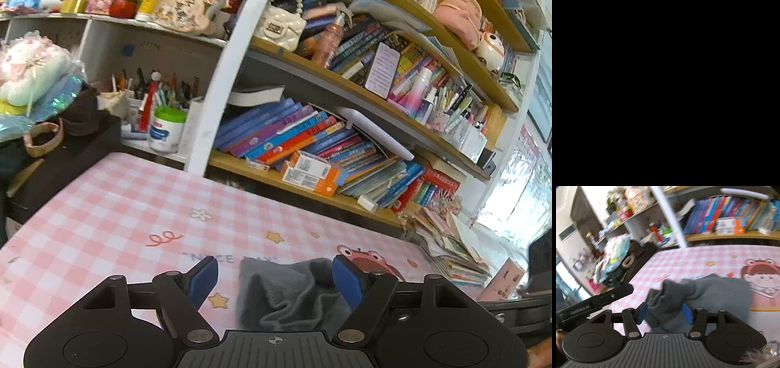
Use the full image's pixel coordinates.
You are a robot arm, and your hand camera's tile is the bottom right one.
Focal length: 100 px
The surface at <660, 221> is at a depth of 730 mm.
The surface at <596, 216> is at a depth of 1085 mm.
The pink checked tablecloth @ <682, 259> is at a depth of 485 mm.
The surface at <620, 250> is at a depth of 600 mm.
The surface at <735, 255> is at a depth of 343 mm.
The surface at <680, 222> is at a depth of 549 mm.
The z-distance from the camera to the surface at <745, 246> is 349 mm.
The camera sees the surface at <706, 203> at a depth of 393 mm.
